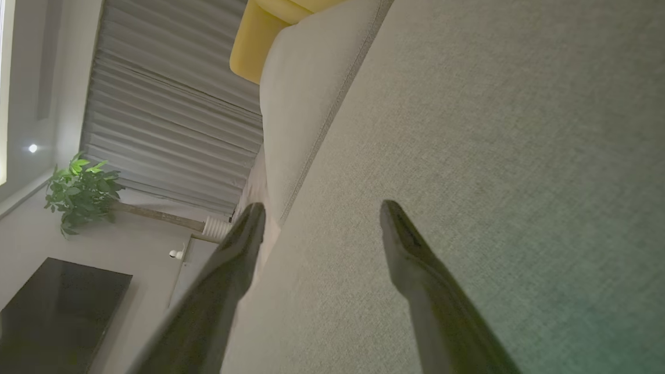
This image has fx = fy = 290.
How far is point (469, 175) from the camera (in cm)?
15.2
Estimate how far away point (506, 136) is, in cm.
14.1
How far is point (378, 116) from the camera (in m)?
0.26
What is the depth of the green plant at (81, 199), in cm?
298.1
